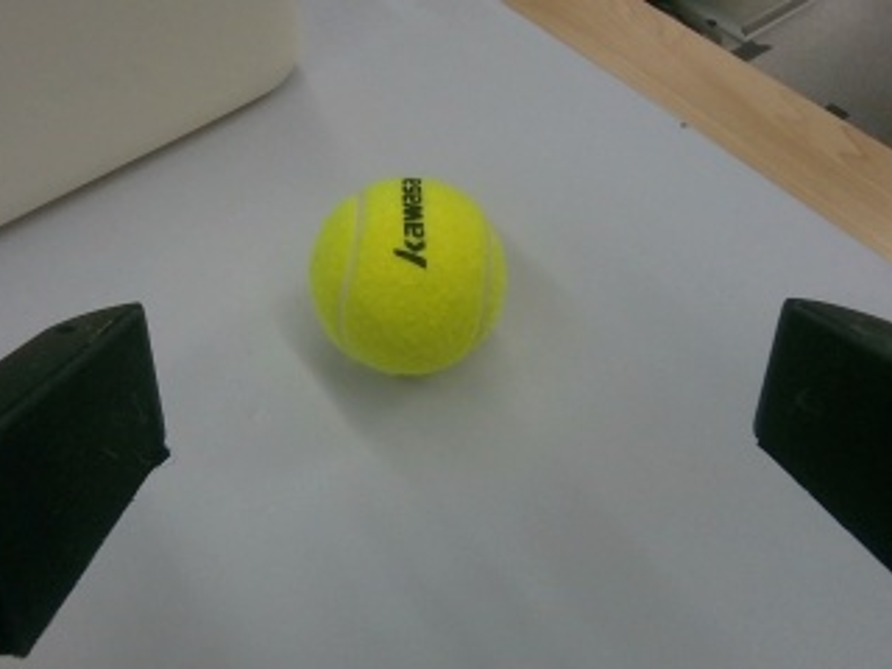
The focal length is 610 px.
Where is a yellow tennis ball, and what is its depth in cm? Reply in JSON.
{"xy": [411, 277], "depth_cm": 17.9}
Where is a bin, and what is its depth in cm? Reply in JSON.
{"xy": [34, 112], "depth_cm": 22.4}
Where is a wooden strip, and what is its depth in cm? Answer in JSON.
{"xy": [801, 137], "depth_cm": 33.3}
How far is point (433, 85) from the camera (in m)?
0.314
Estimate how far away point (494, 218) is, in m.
0.270
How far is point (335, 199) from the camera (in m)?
0.273
